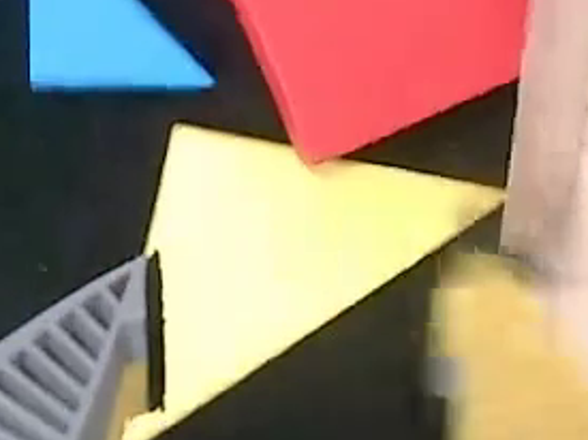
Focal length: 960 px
Estimate the distance between the camera and the red triangle at x=343, y=22. A rough figure will do.
19 cm
Work out how far the yellow triangle at x=270, y=259 is from the red triangle at x=343, y=22. A rough figure will do.
5 cm
Tell me the distance from the viewpoint to the blue triangle at x=84, y=13. A rough figure will do.
18 cm
Compare the depth of the point at x=56, y=347 and the yellow triangle at x=270, y=259; which is closer to the camera?
the point at x=56, y=347
How far away does the point at x=358, y=261 sit from the point where this was shot? A rough figure will do.
20 cm
So how far is the point at x=56, y=347 from the blue triangle at x=84, y=13? A rough figure will do.
9 cm
